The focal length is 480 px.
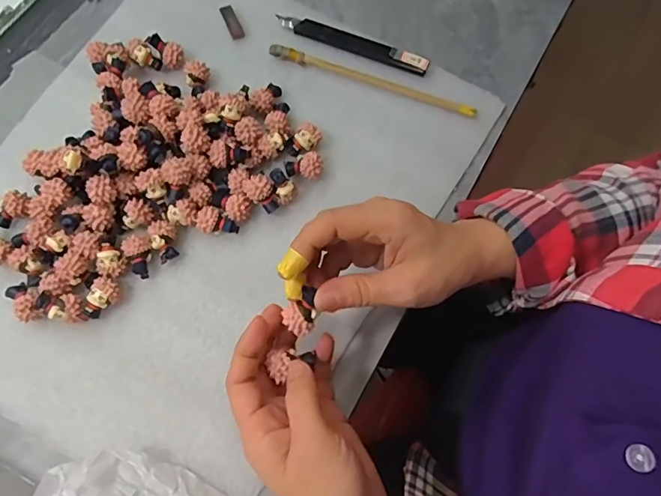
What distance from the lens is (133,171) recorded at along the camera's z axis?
1.162 feet

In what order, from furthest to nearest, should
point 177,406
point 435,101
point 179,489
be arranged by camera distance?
point 435,101, point 177,406, point 179,489

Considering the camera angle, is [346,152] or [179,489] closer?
[179,489]

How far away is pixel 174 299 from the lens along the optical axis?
1.173 feet

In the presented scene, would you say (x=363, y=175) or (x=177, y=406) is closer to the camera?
(x=177, y=406)

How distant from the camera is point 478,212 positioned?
327 millimetres

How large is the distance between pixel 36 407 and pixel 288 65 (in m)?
0.33

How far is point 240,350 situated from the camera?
0.28 metres

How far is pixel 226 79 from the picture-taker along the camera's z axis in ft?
1.38

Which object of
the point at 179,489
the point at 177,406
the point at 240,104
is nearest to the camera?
the point at 179,489

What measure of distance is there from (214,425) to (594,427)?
23.1 cm

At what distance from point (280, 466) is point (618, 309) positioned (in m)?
0.19

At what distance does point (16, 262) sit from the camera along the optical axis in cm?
34.3

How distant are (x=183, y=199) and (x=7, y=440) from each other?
0.678 ft

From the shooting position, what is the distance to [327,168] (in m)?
0.39

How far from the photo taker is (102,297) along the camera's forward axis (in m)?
0.34

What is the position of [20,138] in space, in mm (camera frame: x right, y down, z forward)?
(-255, -90, 395)

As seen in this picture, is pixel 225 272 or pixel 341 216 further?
pixel 225 272

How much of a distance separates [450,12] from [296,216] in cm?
25.3

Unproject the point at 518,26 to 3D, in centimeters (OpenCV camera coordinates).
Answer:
(17.7, -20.9, 45.3)

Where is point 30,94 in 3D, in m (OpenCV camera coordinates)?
(-0.257, -0.132, 0.411)

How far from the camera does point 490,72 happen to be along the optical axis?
17.00 inches

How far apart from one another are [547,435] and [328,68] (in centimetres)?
32.5
